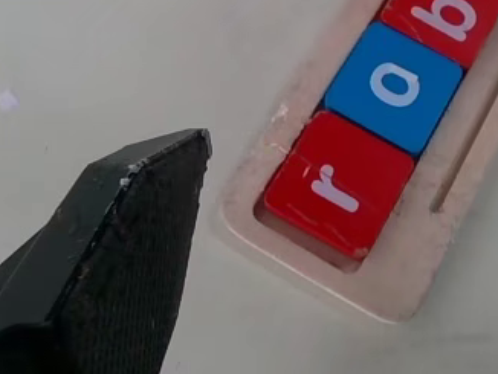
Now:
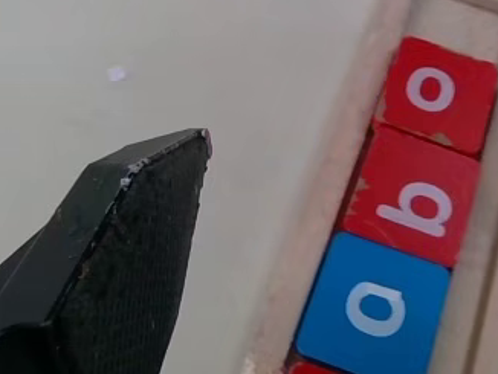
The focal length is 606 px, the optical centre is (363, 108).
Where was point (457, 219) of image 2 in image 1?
[479, 31]
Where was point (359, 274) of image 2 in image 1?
[386, 56]
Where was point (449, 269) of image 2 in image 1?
[464, 69]
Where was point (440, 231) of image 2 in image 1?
[462, 37]
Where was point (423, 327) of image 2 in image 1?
[433, 106]
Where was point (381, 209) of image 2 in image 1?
[414, 10]
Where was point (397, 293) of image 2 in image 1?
[415, 76]
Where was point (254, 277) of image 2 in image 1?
[298, 50]
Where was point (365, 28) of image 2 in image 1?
out of view
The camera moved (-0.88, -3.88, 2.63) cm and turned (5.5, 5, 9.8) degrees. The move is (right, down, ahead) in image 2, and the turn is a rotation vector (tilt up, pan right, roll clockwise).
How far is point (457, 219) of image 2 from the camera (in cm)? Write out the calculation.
Same point in image 1: (479, 31)
Lens distortion: small
Corrected for the turn = (479, 31) rotated by (-5.5, -5, -9.8) degrees = (415, 76)
Disparity in y = 76 − 219 = -143 px
Pixels from centre = 76 − 108 = -32 px
Depth = (focal length × move down − pixels from centre × move ahead) ÷ disparity = (606 × (-3.88) − (-32) × 2.63) ÷ (-143) = (-2351.28 − (-84.16)) ÷ (-143) = -2267.12 ÷ (-143) = 15.9 cm
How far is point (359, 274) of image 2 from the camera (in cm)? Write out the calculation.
Same point in image 1: (386, 56)
Lens distortion: small
Corrected for the turn = (386, 56) rotated by (-5.5, -5, -9.8) degrees = (329, 115)
Disparity in y = 115 − 274 = -159 px
Pixels from centre = 115 − 108 = 7 px
Depth = (focal length × move down − pixels from centre × move ahead) ÷ disparity = (606 × (-3.88) − 7 × 2.63) ÷ (-159) = (-2351.28 − 18.41) ÷ (-159) = -2369.69 ÷ (-159) = 14.9 cm
